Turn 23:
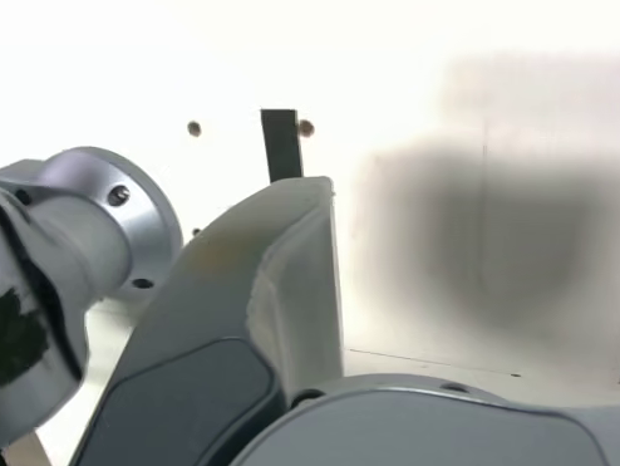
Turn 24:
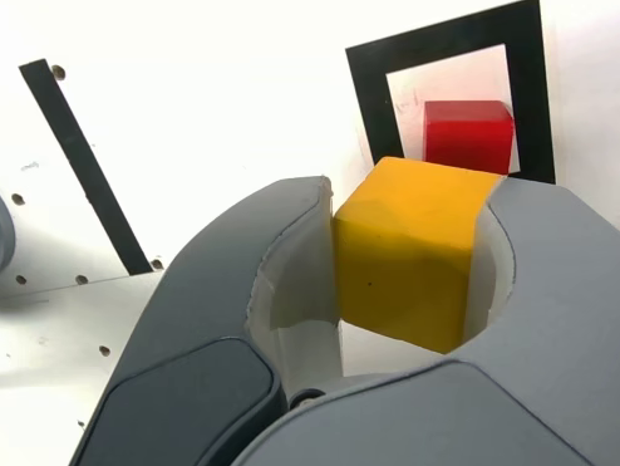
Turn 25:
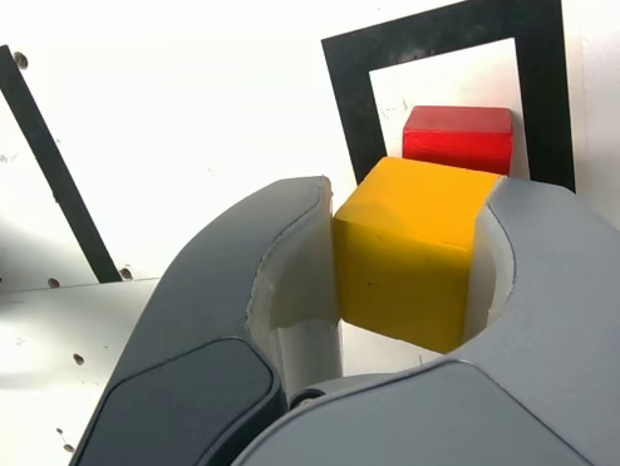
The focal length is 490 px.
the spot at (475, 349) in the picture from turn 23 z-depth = 27.7 cm
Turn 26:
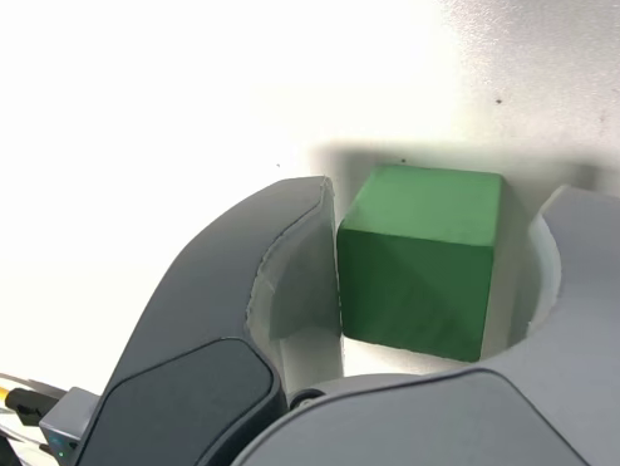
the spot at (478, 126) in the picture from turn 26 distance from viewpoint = 14.0 cm
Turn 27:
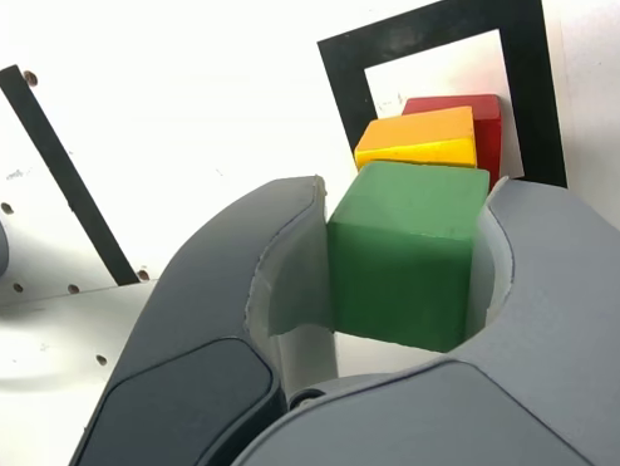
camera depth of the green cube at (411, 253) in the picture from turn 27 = 11.4 cm
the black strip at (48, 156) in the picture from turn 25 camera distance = 29.3 cm
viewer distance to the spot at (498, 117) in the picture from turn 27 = 18.7 cm
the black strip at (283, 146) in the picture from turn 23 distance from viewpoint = 25.6 cm
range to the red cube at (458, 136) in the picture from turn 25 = 17.9 cm
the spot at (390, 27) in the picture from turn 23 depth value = 21.3 cm
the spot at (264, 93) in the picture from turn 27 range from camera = 24.8 cm
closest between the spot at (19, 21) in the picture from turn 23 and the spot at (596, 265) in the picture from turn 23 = The spot at (596, 265) in the picture from turn 23
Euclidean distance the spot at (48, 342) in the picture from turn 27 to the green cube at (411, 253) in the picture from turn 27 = 37.2 cm
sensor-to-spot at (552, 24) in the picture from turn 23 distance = 19.3 cm
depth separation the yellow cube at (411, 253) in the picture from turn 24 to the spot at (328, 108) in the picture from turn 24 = 16.0 cm
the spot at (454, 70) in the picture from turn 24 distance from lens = 25.3 cm
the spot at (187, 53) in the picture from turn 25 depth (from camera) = 23.8 cm
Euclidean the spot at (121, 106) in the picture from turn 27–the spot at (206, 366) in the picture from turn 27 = 23.8 cm
